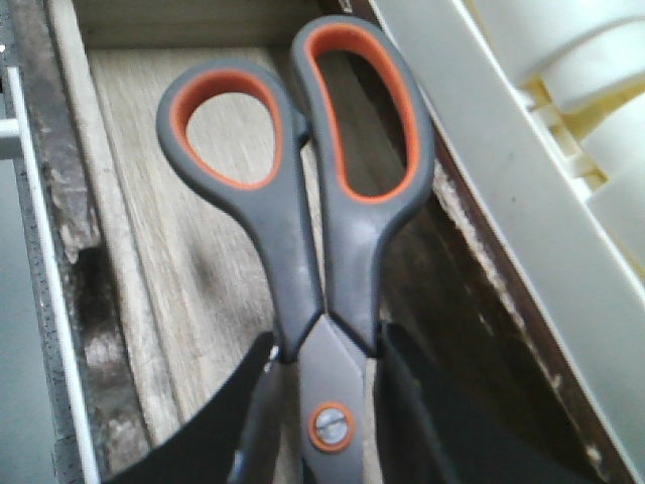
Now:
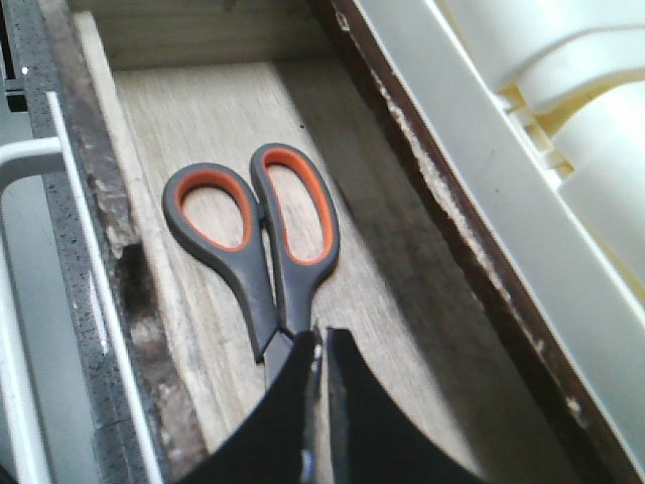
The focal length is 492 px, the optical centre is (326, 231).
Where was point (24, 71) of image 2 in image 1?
[2, 48]
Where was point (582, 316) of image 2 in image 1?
[608, 349]
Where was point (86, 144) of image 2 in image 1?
[43, 127]
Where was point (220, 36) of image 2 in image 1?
[209, 18]
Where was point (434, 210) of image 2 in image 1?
[440, 218]
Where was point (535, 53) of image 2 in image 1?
[567, 44]
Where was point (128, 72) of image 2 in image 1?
[107, 51]
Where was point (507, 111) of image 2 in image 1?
[529, 108]
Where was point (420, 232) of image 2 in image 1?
[418, 239]
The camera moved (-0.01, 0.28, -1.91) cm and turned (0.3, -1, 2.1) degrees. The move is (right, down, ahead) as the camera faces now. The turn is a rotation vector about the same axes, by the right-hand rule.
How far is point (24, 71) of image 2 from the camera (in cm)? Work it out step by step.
In image 1: (2, 48)
Lens distortion: small
Without the rotation = (2, 48) rotated by (-0.3, 1, -2.1) degrees = (8, 65)
Shift in x = 8 - 24 = -16 px
Pixels from centre = 8 - 326 = -318 px
Depth = (focal length * move right - pixels from centre * move ahead) / shift = (492 * (-0.01) - (-318) * (-1.91)) / (-16) = (-4.92 - 607.38) / (-16) = -612.3 / (-16) = 38.3 cm
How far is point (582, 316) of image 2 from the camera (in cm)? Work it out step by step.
In image 1: (608, 349)
Lens distortion: small
Without the rotation = (608, 349) rotated by (-0.3, 1, -2.1) degrees = (624, 342)
Shift in x = 624 - 582 = 42 px
Pixels from centre = 624 - 326 = 298 px
Depth = (focal length * move right - pixels from centre * move ahead) / shift = (492 * (-0.01) - 298 * (-1.91)) / 42 = (-4.92 - (-569.18)) / 42 = 564.26 / 42 = 13.4 cm
